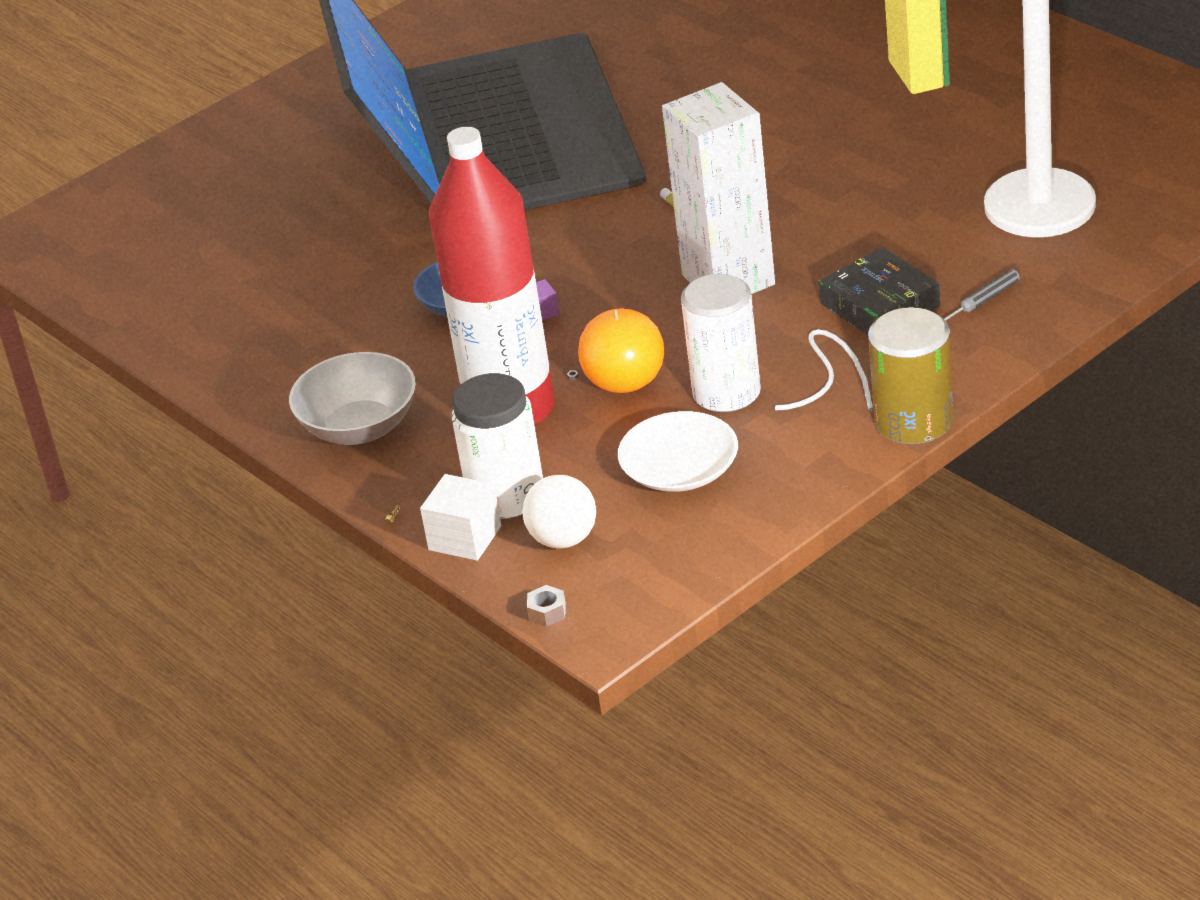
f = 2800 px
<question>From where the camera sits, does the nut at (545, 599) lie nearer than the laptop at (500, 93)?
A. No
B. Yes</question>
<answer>B.</answer>
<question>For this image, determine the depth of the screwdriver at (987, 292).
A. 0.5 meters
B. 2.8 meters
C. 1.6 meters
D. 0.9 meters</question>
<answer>B.</answer>
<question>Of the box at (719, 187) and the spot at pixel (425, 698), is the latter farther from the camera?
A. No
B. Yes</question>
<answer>B.</answer>
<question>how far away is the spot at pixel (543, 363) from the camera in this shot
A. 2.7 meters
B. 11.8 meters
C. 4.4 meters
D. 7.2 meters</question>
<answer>A.</answer>
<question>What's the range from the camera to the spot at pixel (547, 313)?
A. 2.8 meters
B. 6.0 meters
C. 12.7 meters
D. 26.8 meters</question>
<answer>A.</answer>
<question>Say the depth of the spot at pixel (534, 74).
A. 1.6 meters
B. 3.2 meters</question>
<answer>B.</answer>
